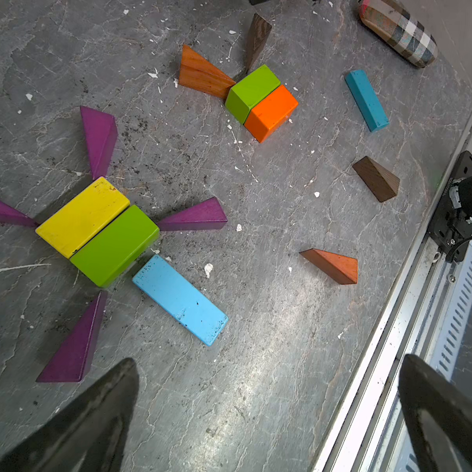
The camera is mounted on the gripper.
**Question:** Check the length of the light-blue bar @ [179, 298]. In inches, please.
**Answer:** ~3.4 in.

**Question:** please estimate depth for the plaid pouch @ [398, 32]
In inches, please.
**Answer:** ~17.4 in.

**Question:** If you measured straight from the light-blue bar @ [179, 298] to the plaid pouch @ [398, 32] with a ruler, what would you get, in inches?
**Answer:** ~20.2 in.

